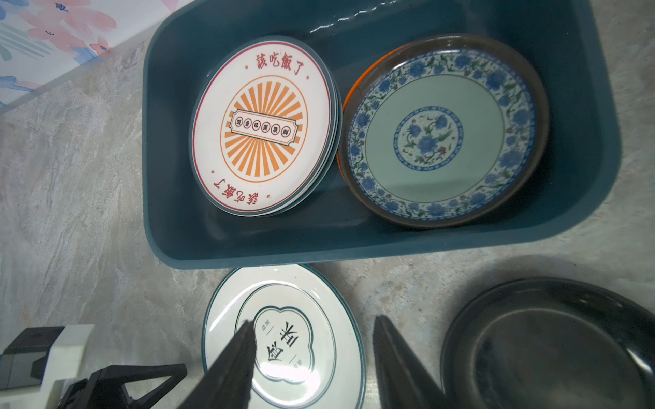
Q: From the camera's view, does the gripper sit left or right of the plastic bin at (328, 229)?
A: Left.
Q: The dark plate at (549, 343): which way does the plastic bin at (328, 229) have to move to get there, right or left?
A: Right.
Q: If the blue floral plate at (442, 147) stays put, does the gripper need to shift left to align with it? True or false?
A: False.
Q: Will the fingertips go beyond the blue floral plate at (442, 147) if the gripper is pushed forward 100 millimetres? True or false?
A: False.
Q: Picture-wise, is the plastic bin at (328, 229) up or down from the dark plate at (549, 343)?
A: Up.
Q: To bring the blue floral plate at (442, 147) over to the plastic bin at (328, 229), does the robot need to move it down or up in the image?
A: Down.
